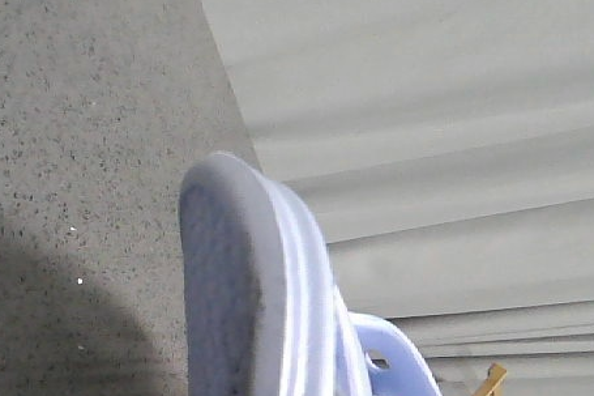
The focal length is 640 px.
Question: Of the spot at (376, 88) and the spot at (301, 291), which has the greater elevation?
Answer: the spot at (301, 291)

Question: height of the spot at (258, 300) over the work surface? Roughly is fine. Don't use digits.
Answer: one hundred fifty-six millimetres

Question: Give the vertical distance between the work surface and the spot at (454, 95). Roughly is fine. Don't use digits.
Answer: two hundred eleven millimetres

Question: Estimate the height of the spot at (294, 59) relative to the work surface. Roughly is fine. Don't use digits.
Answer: sixty-two millimetres

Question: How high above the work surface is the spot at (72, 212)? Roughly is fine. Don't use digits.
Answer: zero millimetres

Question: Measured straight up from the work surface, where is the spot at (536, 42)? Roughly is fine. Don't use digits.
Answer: two hundred eighty-five millimetres

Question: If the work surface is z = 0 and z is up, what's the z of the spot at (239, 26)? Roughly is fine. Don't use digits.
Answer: twenty-five millimetres

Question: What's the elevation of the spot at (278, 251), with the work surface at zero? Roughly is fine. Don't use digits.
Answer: one hundred fifty-nine millimetres

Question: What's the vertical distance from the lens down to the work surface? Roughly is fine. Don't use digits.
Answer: one hundred eighty-five millimetres

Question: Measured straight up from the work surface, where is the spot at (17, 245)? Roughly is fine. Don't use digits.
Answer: zero millimetres

